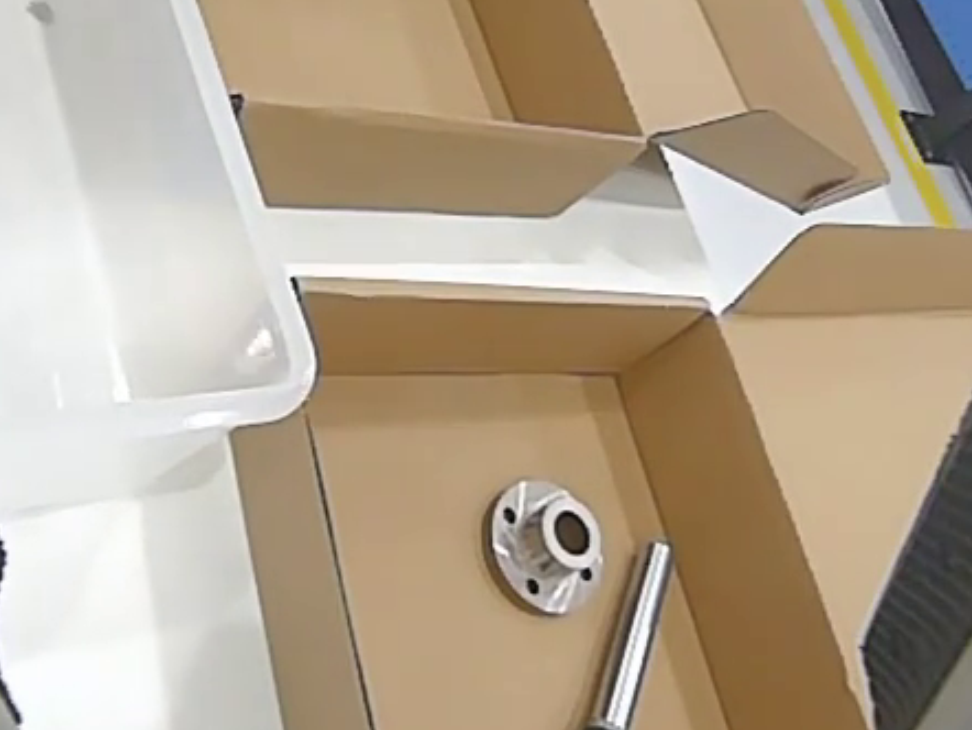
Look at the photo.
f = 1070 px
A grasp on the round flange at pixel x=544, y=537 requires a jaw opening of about 5.3 cm.
